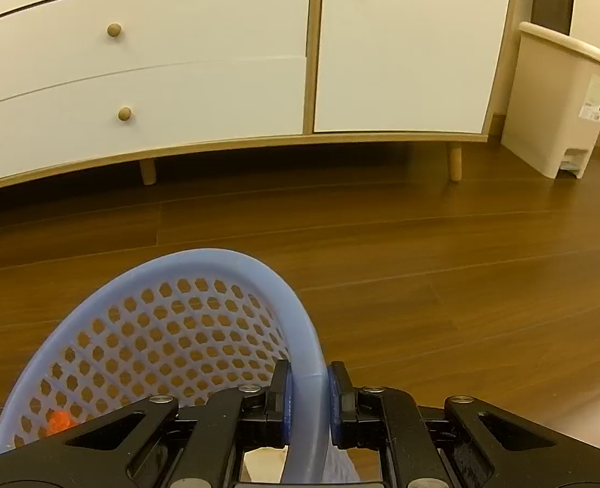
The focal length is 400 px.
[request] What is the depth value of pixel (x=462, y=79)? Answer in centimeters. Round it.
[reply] 65
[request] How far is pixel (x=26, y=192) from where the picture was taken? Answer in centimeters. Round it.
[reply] 72
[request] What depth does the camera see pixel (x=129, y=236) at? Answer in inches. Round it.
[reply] 24
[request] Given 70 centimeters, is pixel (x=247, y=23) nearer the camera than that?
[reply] yes
